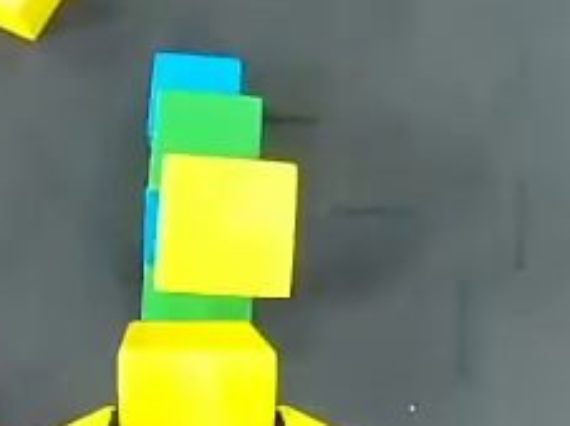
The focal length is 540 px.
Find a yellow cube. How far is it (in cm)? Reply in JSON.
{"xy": [225, 238], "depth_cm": 11.2}
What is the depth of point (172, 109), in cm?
14.2
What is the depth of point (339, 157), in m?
0.208
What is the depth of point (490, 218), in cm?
21.2
